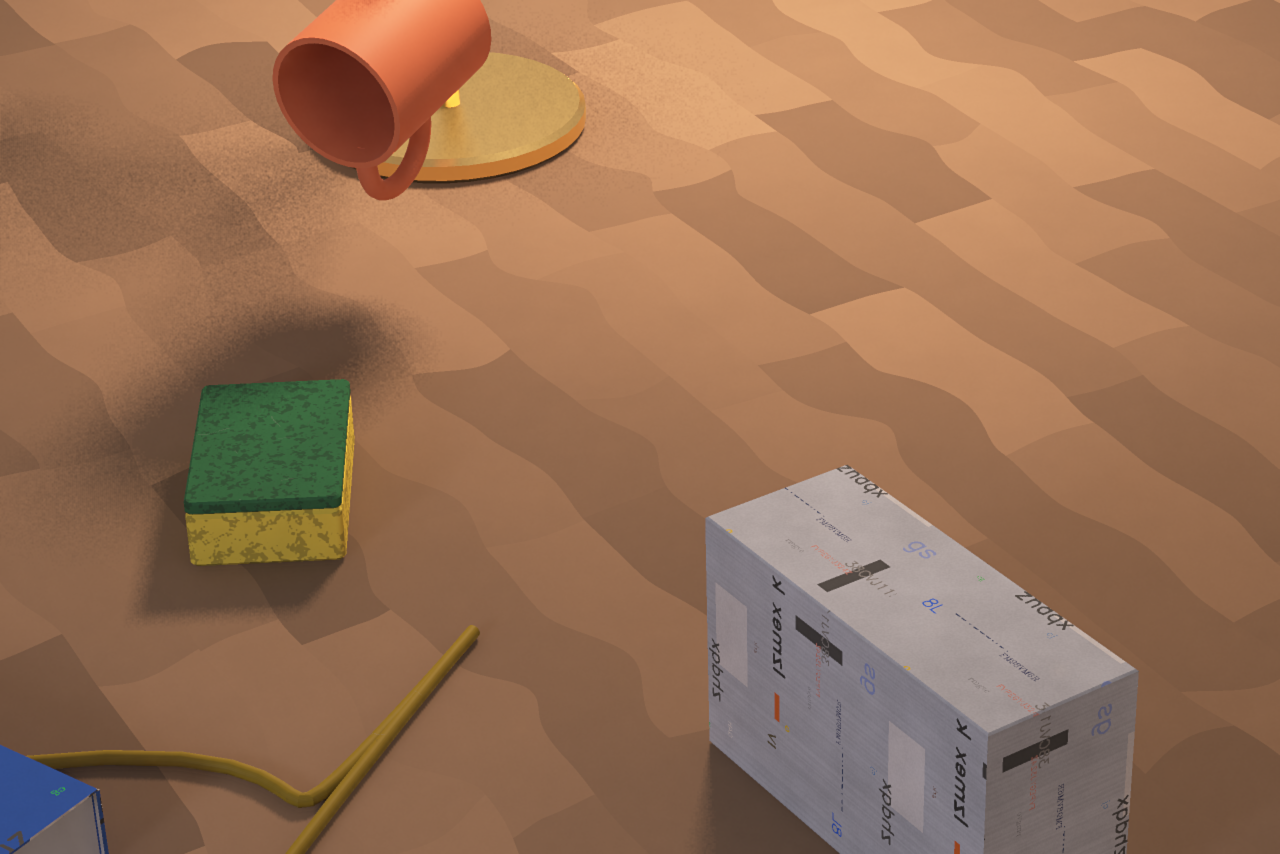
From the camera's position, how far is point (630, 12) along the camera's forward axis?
179.3 centimetres

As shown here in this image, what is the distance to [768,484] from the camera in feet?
4.384

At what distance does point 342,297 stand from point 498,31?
329 mm

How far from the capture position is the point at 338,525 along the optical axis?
1.283 meters

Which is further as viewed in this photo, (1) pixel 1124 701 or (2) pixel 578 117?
(2) pixel 578 117

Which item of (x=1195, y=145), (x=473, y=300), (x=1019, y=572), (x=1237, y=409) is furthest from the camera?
(x=1195, y=145)

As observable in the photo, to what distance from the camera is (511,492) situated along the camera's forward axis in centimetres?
133.6

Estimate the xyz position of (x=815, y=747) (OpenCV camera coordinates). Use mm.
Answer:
(63, 115, 1105)

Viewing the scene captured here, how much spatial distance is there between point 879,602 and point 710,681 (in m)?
0.110

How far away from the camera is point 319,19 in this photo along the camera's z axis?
141.1 cm

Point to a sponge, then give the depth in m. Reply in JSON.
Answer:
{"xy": [270, 473], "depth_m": 1.293}

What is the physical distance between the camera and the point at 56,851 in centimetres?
109.7

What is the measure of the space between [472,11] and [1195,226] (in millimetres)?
382

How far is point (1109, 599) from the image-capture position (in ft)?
4.108

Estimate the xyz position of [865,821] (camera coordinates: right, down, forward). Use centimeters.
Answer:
(8.0, 14.0, 109.0)

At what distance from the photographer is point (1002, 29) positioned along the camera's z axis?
5.764 feet

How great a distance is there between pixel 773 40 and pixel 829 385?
1.305 feet

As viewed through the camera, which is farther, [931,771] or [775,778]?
[775,778]
